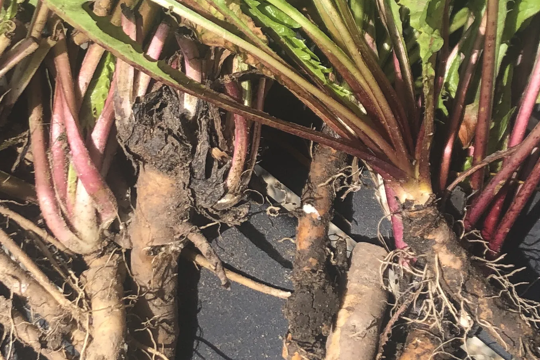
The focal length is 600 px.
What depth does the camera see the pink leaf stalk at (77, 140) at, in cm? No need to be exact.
22 cm
